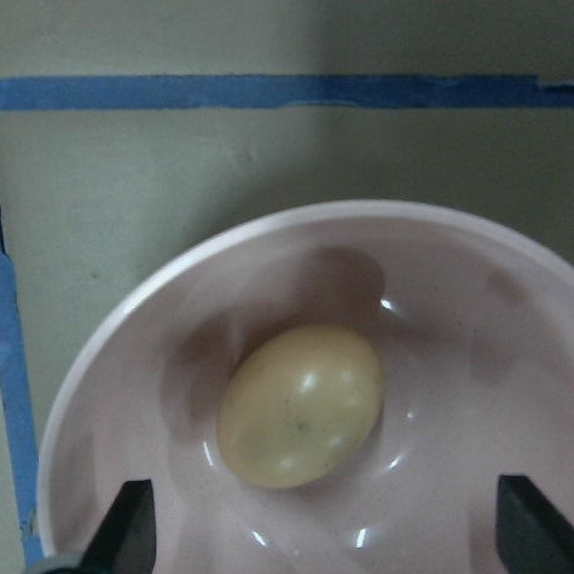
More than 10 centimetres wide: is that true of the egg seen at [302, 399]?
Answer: no
